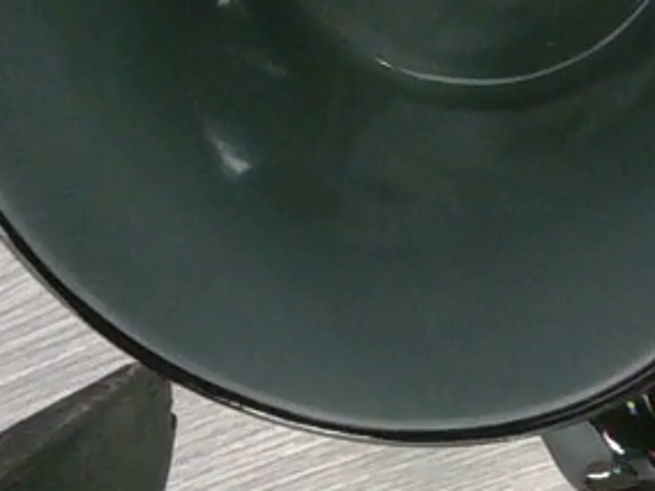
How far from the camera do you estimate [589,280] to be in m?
0.121

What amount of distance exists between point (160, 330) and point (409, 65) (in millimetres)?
77

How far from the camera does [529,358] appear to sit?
117mm

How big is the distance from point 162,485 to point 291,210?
0.045 metres

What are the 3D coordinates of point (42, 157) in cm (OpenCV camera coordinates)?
(-3.2, -1.0, 11.9)

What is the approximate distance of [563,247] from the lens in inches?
5.10

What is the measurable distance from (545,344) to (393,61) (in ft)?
0.244

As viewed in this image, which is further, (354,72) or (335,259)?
(354,72)

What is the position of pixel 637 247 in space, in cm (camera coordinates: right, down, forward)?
(3.8, 0.0, 11.8)

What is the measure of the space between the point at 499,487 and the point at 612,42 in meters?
0.139

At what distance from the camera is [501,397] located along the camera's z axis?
0.115 m

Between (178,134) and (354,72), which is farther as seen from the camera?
(354,72)

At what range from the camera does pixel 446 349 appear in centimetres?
12.3

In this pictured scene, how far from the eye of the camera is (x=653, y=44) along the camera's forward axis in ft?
0.501

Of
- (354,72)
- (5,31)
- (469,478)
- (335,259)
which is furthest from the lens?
(469,478)

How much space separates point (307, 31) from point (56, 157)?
64 millimetres

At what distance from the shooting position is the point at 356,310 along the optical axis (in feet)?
0.426

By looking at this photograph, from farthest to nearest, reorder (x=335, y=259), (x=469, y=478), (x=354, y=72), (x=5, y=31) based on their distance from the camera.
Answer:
1. (x=469, y=478)
2. (x=354, y=72)
3. (x=335, y=259)
4. (x=5, y=31)

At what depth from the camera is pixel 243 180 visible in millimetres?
140

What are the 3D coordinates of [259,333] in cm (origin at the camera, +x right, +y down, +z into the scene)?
(-0.8, 1.1, 12.5)

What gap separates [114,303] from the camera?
12.0 cm

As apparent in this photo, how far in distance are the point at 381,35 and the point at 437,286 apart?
0.060m

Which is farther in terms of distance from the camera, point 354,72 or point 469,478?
point 469,478
